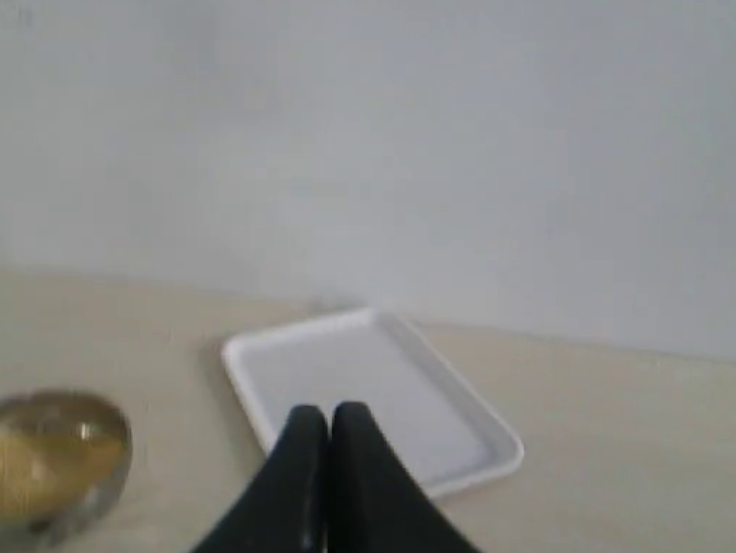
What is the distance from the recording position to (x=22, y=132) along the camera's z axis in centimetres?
70.3

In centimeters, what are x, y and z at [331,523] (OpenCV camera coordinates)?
(-0.5, 3.4, 9.9)

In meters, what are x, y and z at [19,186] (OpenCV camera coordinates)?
(-0.370, -0.095, 0.742)

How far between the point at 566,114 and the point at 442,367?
0.25 meters

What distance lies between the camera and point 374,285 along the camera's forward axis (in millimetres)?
740

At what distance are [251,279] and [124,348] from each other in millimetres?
151

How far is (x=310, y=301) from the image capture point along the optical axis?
0.77m

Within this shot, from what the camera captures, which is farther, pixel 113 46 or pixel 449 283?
pixel 449 283

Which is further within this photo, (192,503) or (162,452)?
(162,452)

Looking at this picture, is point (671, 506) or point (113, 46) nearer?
point (671, 506)

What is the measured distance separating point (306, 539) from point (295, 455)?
1.9 cm

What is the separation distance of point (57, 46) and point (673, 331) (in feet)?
2.09

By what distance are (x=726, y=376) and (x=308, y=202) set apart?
1.388ft

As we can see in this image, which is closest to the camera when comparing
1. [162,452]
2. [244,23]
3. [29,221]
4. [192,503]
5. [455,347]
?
[192,503]

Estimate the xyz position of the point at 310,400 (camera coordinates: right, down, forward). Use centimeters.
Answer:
(-5.1, 11.0, 63.0)

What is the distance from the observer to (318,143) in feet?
2.17

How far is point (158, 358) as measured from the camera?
676mm

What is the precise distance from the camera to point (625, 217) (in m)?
0.65

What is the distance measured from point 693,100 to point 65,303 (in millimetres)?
635

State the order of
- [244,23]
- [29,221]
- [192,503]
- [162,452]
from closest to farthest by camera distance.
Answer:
[192,503] < [162,452] < [244,23] < [29,221]

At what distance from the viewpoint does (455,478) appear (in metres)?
0.55

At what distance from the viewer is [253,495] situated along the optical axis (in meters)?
0.09

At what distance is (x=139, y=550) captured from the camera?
1.591 ft
